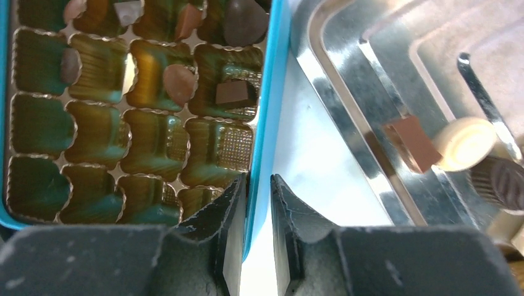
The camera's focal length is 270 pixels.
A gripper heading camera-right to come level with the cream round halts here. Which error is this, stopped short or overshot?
Stopped short.

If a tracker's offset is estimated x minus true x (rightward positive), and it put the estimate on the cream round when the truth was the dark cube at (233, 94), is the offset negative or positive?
Positive.

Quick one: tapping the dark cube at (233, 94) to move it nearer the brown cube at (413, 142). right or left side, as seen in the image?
Left.

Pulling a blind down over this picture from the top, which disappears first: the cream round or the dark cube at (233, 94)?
The dark cube.

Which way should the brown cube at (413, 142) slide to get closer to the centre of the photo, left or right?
Left.

